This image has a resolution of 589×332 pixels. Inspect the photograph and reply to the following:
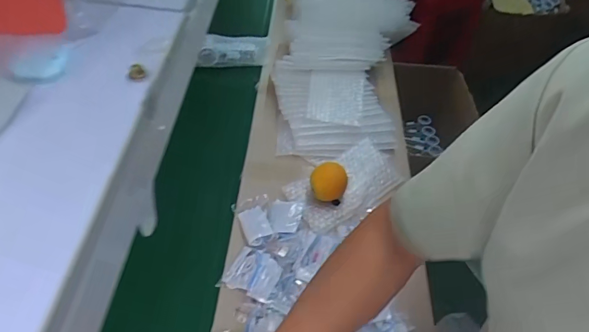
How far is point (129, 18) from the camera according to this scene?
0.279 meters

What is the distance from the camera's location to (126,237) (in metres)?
0.241

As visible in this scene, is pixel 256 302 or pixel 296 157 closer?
pixel 256 302

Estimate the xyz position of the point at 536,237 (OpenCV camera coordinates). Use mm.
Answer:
(161, 47, 263)

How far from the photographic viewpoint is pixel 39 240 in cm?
19.9

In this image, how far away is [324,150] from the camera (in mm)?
828

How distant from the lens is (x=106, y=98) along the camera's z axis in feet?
0.760

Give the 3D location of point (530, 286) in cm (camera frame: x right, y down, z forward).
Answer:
(16.8, 8.6, 28.2)

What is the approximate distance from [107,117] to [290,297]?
0.464m

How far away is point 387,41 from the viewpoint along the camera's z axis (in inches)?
38.34

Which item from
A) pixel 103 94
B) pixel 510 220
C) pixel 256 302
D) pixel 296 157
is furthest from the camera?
pixel 296 157

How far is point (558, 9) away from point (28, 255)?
105.66 inches

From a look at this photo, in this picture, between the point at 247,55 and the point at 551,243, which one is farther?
the point at 247,55

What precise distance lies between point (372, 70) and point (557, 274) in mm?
751

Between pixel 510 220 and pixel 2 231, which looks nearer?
pixel 2 231

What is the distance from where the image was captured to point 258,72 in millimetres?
1031

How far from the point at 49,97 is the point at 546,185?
300 millimetres

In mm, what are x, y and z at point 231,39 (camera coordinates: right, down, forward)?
(-158, -315, 987)

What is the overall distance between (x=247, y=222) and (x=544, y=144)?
53.2 cm

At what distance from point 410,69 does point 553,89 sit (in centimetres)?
152.8

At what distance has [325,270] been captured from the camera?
0.443 m

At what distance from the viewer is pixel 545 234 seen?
0.254 meters

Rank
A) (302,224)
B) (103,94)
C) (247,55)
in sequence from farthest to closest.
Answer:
(247,55), (302,224), (103,94)
